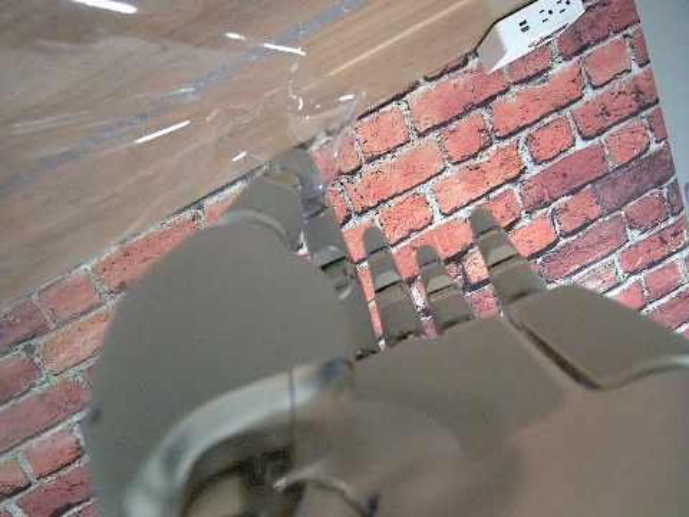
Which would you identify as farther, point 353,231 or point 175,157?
point 353,231

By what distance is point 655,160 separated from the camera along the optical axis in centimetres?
56.5

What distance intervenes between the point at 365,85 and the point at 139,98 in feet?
0.939

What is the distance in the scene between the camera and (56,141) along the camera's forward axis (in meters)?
0.264

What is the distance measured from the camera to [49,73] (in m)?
0.207

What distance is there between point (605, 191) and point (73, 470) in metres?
1.066

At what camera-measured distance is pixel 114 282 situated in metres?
0.564

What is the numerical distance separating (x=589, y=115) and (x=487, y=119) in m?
0.195

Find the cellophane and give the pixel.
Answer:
(296, 118)

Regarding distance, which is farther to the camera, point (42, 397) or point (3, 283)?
point (42, 397)

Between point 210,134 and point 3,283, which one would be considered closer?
point 210,134

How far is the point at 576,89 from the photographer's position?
0.552 m

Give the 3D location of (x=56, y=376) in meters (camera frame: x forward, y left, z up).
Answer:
(0.580, 0.482, -0.185)

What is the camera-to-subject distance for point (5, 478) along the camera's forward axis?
59.1cm

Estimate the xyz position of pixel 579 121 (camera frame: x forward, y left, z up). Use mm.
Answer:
(556, -431, 231)

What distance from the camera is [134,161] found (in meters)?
0.347

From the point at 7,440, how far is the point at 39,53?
2.235 ft

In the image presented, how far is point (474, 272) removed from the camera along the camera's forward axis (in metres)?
0.573
